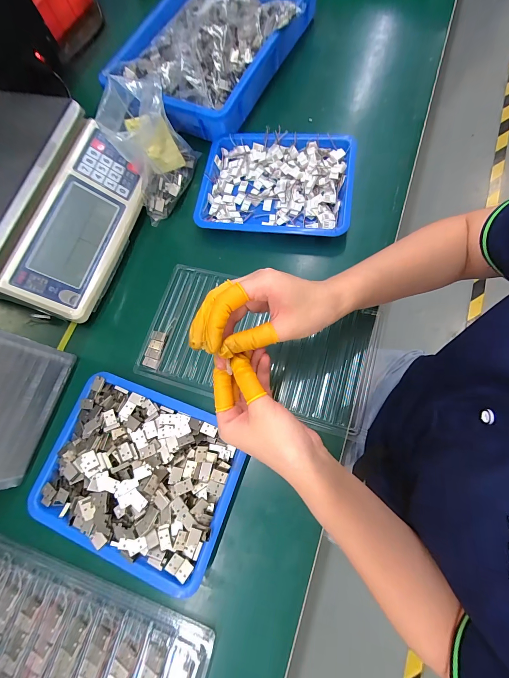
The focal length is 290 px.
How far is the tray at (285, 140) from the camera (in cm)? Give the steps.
Edges: (201, 180), (353, 189)
True size: about 22.2 cm
Size in pixels = sqrt((353 - 201)^2 + (189 - 180)^2) = 152 px
Depth = focal length * true size / size in pixels = 290 * 22.2 / 152 = 42.4 cm
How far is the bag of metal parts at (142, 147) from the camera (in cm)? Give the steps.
Edges: (110, 74), (179, 199)
True size: about 19.9 cm
Size in pixels = sqrt((179 - 110)^2 + (199 - 74)^2) = 143 px
Depth = focal length * true size / size in pixels = 290 * 19.9 / 143 = 40.4 cm
